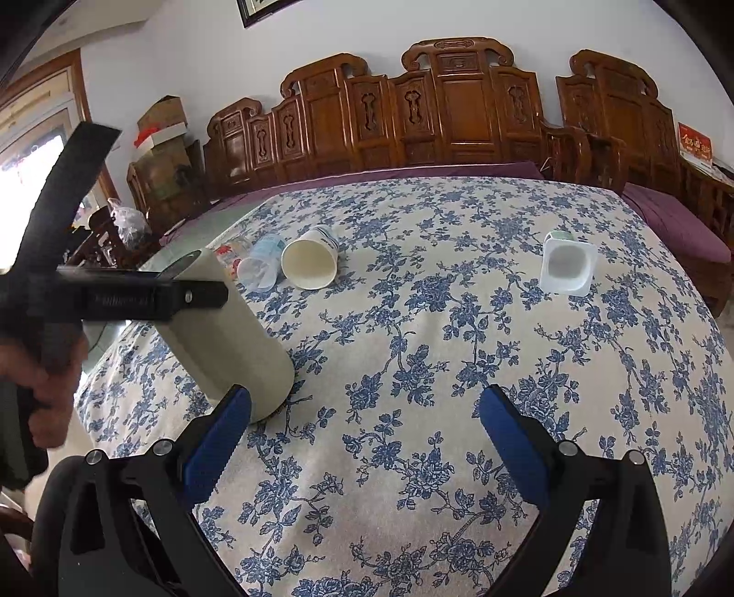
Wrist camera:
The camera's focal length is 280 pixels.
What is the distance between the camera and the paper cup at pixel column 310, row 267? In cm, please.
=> The paper cup at pixel column 310, row 267 sits about 35.0 centimetres away.
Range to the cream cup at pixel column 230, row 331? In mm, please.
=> Roughly 185 millimetres.
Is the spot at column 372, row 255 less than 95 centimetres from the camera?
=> yes
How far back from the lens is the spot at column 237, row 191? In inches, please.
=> The depth is 65.2 inches.
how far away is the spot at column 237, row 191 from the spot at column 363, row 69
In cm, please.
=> Approximately 113.3 centimetres.
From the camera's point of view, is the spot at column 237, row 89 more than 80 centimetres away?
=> yes
